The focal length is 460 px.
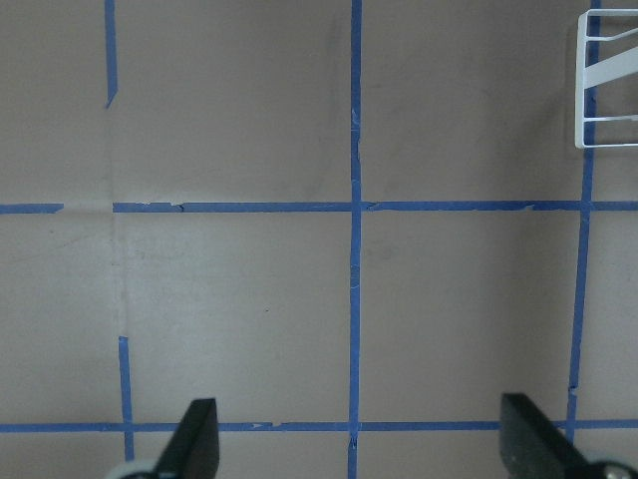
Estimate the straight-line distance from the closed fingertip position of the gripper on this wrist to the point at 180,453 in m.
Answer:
0.066

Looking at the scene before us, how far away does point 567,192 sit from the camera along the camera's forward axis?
1.565 ft

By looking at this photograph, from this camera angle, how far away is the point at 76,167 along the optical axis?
1.547 feet

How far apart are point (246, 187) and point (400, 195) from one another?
15.8 cm

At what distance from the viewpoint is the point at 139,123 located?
46.7cm

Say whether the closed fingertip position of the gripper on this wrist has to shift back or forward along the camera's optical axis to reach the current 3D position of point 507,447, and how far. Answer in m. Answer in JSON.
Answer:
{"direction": "back", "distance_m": 0.021}

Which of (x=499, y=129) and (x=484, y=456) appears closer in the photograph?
(x=499, y=129)

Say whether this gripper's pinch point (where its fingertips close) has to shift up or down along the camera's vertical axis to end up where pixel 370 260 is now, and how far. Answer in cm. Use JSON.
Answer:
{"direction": "up", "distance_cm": 3.5}

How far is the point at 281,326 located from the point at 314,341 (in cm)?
3.9

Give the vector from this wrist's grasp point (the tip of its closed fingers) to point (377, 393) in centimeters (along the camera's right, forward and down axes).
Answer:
(4.9, 34.1, 10.9)

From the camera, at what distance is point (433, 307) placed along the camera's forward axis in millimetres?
491

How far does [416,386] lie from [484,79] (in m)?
0.327

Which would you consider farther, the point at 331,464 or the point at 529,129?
the point at 331,464

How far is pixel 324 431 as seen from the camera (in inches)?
19.94

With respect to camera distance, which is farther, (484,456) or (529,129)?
(484,456)

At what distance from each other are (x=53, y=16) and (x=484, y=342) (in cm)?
55.1

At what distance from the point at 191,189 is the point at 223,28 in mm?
162

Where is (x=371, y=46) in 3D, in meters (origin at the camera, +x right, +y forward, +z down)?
(0.050, 0.459, -0.191)

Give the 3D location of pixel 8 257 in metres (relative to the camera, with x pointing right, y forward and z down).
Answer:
(-0.326, 0.482, 0.019)

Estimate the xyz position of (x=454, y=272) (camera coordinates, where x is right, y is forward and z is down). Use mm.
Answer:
(139, 486, 35)

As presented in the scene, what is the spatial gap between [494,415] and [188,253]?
14.66 inches

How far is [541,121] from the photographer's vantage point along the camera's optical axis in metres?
0.469

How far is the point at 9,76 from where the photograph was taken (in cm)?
46.0

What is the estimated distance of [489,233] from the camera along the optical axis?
48.2 centimetres

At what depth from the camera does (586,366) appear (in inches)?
19.65
